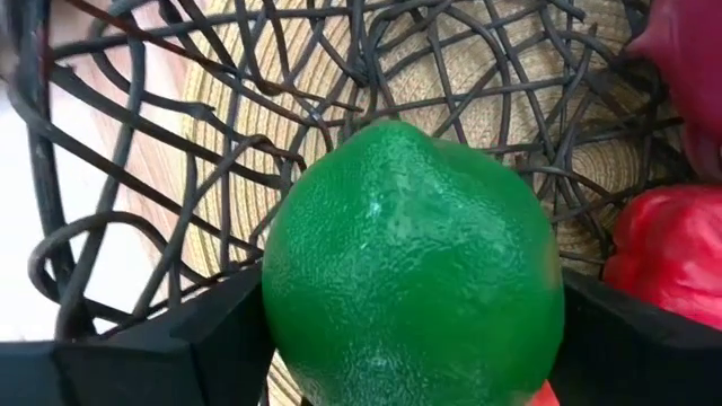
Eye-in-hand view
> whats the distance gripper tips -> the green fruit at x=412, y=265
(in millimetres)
43
